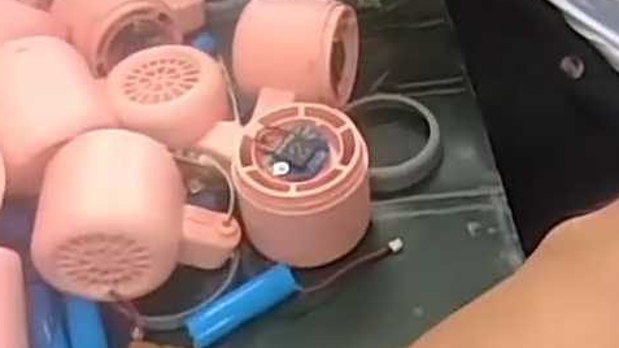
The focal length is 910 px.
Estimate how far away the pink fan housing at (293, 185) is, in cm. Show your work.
Endpoints: (301, 101), (301, 268)
Actual size ≈ 7.4 cm
Size in the image = 268 − 101 = 167 px
Depth = focal length × actual size / size in the image = 910 × 7.4 / 167 = 40.3 cm
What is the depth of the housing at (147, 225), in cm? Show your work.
Endpoints: (32, 230), (242, 232)
Actual size ≈ 8.9 cm
Size in the image = √((242 − 32)² + (232 − 230)²) = 210 px
Depth = focal length × actual size / size in the image = 910 × 8.9 / 210 = 38.6 cm
